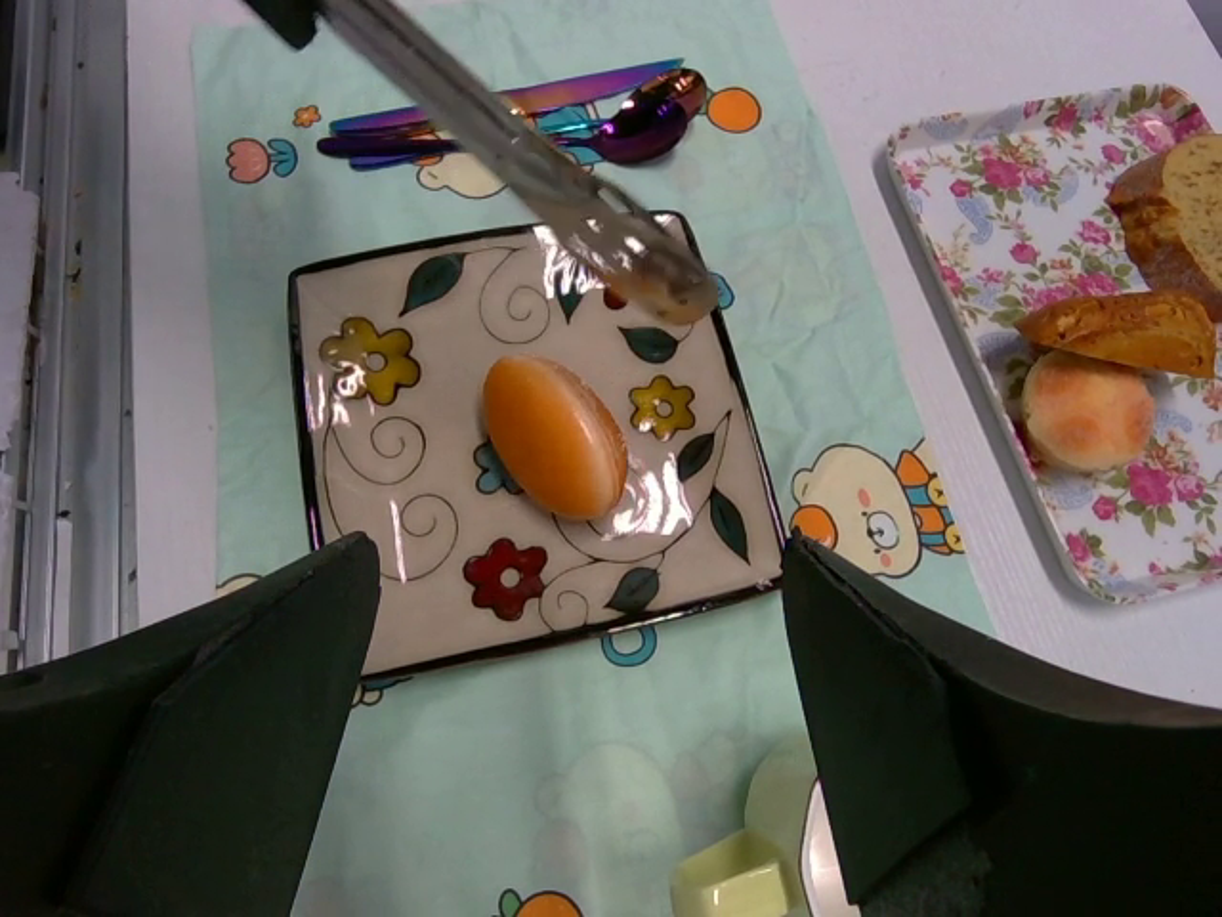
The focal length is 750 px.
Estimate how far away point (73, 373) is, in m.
0.379
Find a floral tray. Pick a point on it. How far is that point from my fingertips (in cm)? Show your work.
Where the fingertips would meet: at (579, 553), depth ≈ 14.9 cm
Floral tray: at (401, 329), depth ≈ 37.9 cm
Forward = object depth - fingertip depth = 37.9 - 14.9 = 23.0 cm
Right of the fingertips ≈ -10.0 cm
Down from the fingertips ≈ -8.8 cm
Total distance = √(forward² + right² + down²) = √(23.0² + (-10.0)² + (-8.8)²) = 26.6 cm
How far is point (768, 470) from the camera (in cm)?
36.2
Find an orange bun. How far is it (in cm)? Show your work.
Location: (558, 440)
Edges: (489, 372), (617, 500)
Apparent size = √((617 - 489)² + (500 - 372)²) = 181 px
True size ≈ 8.1 cm
Depth = focal length · true size / apparent size = 750 · 8.1 / 181 = 33.6 cm
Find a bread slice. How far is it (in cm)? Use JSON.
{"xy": [1159, 329], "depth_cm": 35.9}
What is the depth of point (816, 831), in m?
0.223
